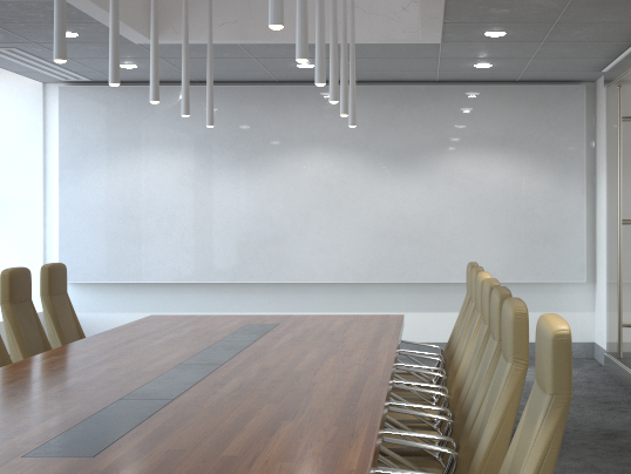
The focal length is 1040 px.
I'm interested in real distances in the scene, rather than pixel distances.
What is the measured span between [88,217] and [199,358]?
7157 mm

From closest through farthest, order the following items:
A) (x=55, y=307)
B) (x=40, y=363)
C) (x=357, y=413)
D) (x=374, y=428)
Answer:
(x=374, y=428), (x=357, y=413), (x=40, y=363), (x=55, y=307)

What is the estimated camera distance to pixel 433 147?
42.4 feet

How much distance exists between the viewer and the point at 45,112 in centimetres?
1363

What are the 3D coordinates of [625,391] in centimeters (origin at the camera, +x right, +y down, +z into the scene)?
(316, 158, 1040)

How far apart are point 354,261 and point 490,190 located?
192 centimetres

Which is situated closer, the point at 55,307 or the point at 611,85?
the point at 55,307

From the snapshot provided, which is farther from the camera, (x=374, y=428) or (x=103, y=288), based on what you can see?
(x=103, y=288)

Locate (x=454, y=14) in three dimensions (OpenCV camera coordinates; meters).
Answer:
(1.18, -1.89, 8.74)

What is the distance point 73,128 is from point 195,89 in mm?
1601

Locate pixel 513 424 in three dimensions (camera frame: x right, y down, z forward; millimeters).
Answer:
(830, 788, 4331)

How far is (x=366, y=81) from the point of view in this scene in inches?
515

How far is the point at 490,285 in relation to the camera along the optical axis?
19.6 feet

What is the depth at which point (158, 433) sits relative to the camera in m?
4.31

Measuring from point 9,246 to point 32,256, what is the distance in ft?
1.00

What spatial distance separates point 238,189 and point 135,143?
1412mm

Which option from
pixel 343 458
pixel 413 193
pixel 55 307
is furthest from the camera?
pixel 413 193

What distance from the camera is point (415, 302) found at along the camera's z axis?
13179mm

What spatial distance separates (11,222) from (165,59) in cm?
356

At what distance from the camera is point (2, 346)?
751 centimetres

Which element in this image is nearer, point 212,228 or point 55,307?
point 55,307

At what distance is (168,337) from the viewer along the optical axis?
7.83m

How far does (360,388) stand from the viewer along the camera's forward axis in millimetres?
5326
